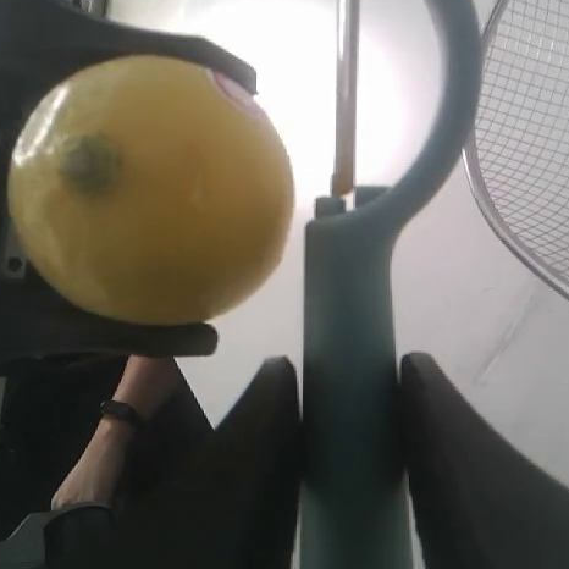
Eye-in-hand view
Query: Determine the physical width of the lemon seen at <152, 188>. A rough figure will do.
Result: 0.05 m
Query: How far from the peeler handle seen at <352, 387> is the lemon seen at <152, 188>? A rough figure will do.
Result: 0.05 m
